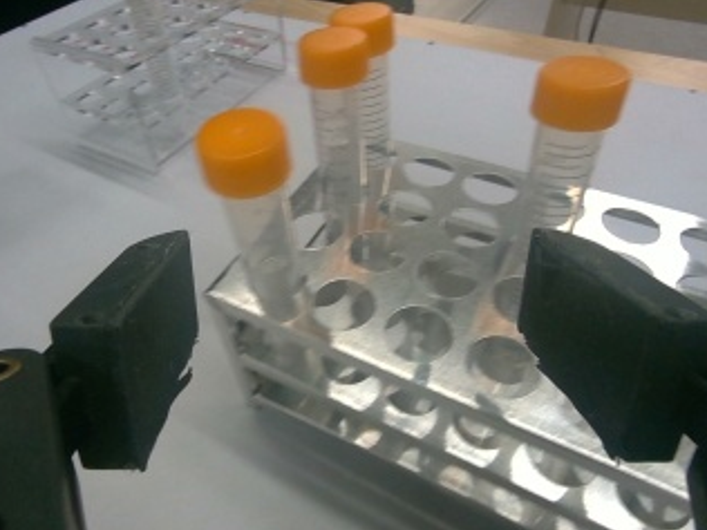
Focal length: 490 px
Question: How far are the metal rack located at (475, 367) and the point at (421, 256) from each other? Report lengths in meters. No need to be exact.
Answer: Around 0.04 meters.

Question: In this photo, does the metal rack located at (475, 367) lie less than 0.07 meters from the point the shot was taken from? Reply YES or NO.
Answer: NO.

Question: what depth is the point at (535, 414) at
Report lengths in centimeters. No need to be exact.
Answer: Around 12 centimeters.

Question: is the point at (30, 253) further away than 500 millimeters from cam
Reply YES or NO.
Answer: NO.

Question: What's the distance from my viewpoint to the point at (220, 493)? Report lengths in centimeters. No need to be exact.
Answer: Around 18 centimeters.

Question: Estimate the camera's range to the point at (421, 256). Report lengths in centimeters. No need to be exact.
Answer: Around 15 centimeters.

